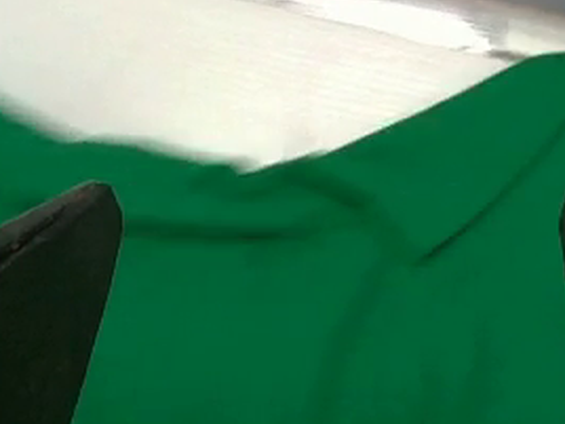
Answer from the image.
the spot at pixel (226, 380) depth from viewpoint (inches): 14
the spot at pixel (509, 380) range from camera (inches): 13
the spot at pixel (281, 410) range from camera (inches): 14
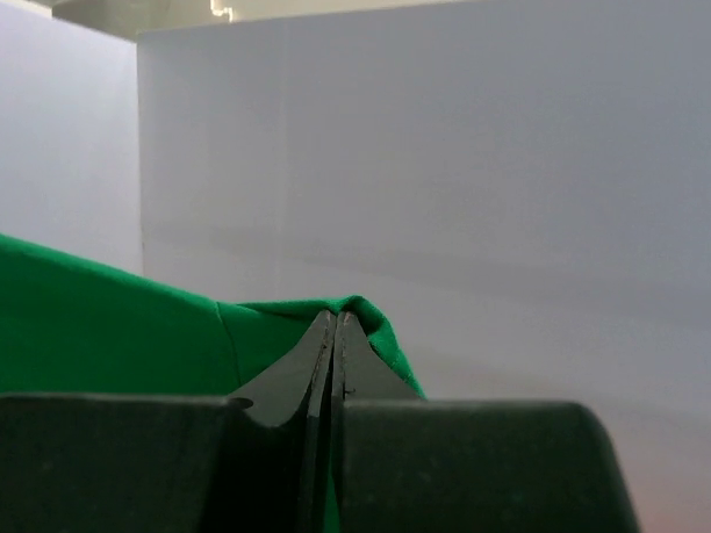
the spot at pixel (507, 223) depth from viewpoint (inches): 28
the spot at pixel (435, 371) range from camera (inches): 31
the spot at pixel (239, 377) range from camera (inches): 7
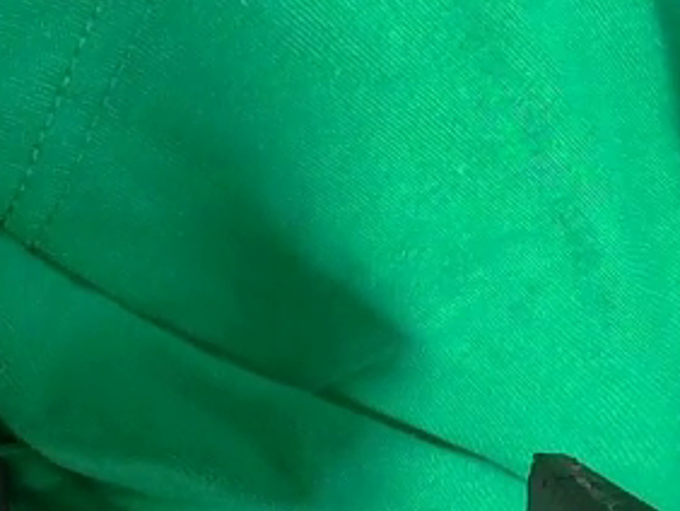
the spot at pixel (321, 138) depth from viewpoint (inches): 5
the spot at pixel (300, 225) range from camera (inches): 5
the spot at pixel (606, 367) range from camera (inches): 8
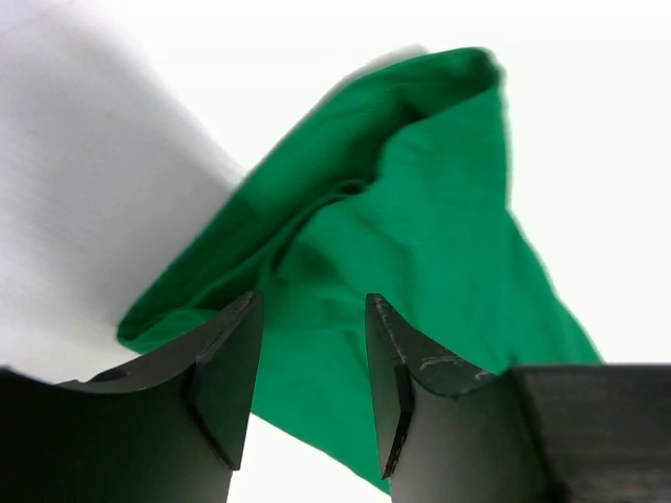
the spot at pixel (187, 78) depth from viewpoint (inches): 6
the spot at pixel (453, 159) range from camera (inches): 7
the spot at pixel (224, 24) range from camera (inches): 6
